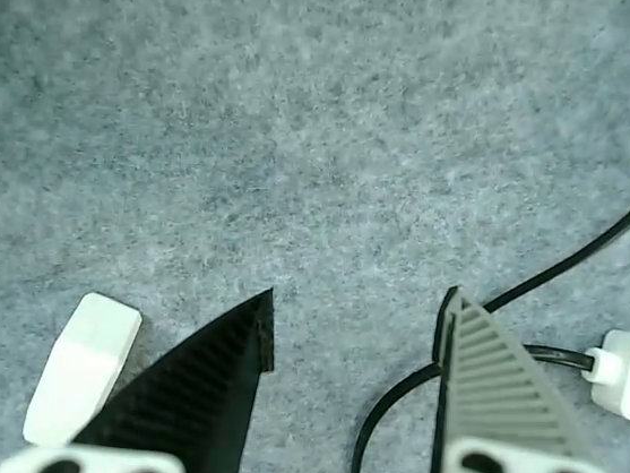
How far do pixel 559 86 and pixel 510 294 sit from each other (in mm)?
67

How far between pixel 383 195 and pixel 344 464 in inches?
4.64

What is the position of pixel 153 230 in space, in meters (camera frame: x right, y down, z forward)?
(-0.050, -0.002, 0.156)

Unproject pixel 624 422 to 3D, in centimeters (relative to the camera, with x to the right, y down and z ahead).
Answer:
(11.7, 7.0, 20.2)

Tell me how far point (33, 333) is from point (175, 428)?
4.51 inches

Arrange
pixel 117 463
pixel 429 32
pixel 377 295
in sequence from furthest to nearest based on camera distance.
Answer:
pixel 377 295
pixel 429 32
pixel 117 463

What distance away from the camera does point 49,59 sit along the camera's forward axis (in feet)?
0.431

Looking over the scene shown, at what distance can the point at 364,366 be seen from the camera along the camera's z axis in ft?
0.606

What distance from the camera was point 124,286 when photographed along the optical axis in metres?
0.166

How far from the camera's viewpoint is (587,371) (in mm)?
182

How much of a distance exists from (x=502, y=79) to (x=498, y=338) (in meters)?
0.071

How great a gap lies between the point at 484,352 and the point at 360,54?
8.0cm

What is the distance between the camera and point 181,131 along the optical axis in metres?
0.142

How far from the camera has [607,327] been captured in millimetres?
182

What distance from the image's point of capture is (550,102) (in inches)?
5.66

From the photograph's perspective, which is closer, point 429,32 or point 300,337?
point 429,32

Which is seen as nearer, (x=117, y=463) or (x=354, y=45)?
(x=117, y=463)

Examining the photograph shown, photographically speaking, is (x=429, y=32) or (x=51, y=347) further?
(x=51, y=347)

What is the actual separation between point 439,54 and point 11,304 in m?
0.155

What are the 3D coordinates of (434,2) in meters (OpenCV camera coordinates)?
(0.030, -0.059, 0.130)

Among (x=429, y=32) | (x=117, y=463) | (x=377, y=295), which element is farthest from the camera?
(x=377, y=295)

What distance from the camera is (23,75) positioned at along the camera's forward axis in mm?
133

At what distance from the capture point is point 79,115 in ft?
0.455
